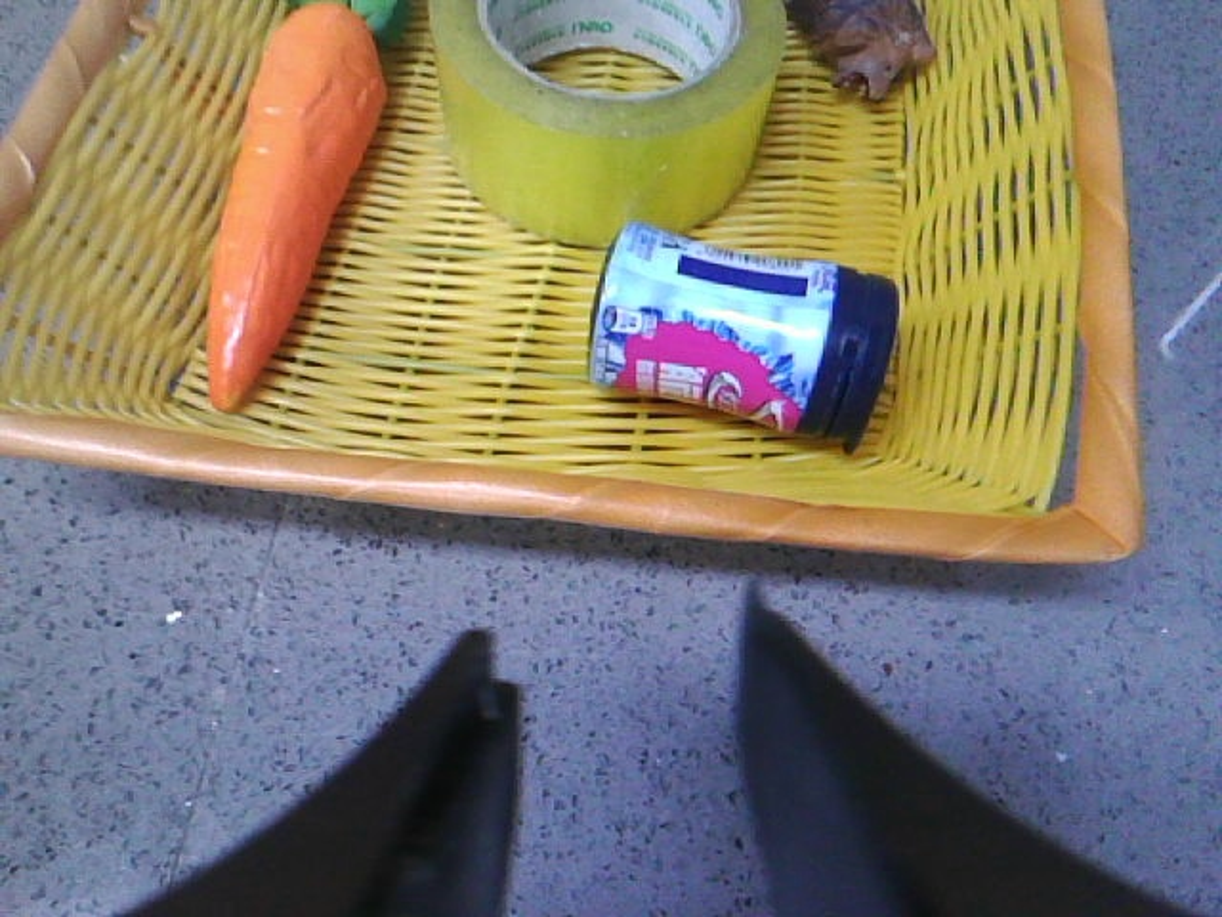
distant one of the orange plastic carrot seen at <291, 182>, the dark cap seen at <852, 358> = orange plastic carrot
longest side of the dark cap seen at <852, 358> (mm) = 44
the dark cap seen at <852, 358> width estimate (mm) = 17
camera-to-yellow woven plastic basket seen at <993, 287> distance (mm) = 269
